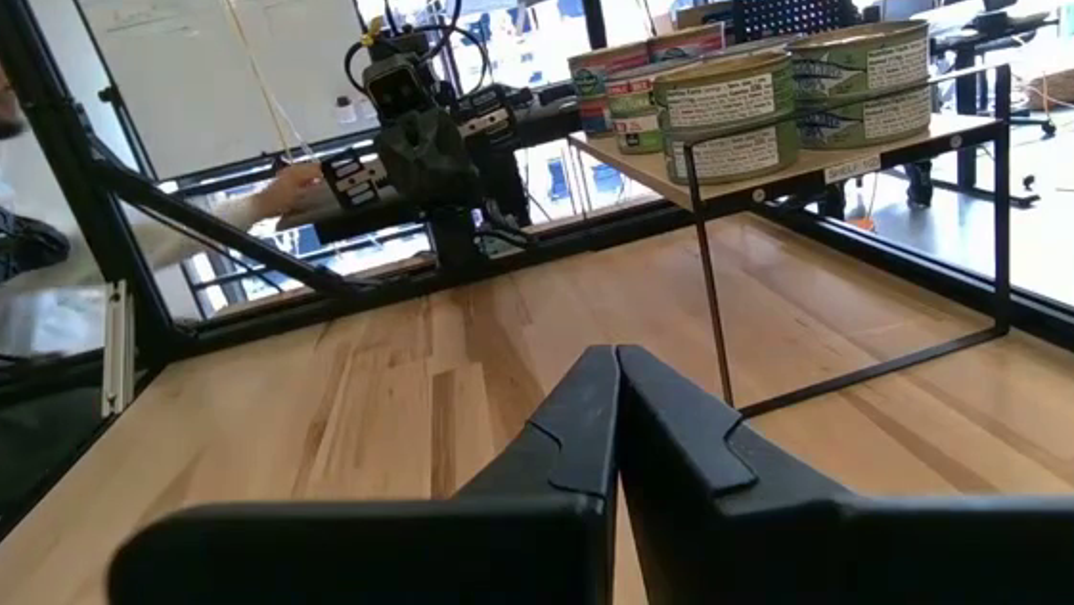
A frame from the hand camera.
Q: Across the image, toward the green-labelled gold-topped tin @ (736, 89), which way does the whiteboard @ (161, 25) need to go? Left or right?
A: Right
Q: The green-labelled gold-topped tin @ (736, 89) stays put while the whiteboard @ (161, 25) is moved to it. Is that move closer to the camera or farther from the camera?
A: Closer
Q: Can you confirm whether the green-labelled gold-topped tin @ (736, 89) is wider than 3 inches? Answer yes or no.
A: No
